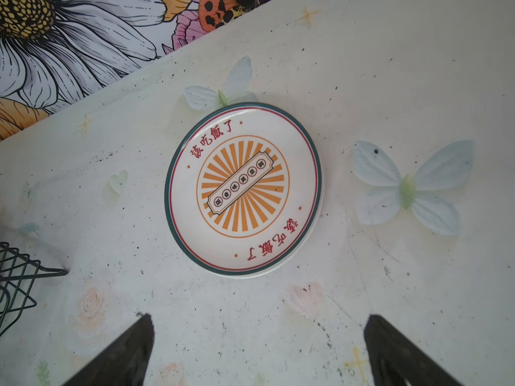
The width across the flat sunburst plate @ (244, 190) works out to 6.9 in.
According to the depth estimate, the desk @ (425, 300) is 7.4 in from the camera.
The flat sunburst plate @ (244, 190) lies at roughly 9.7 in from the camera.
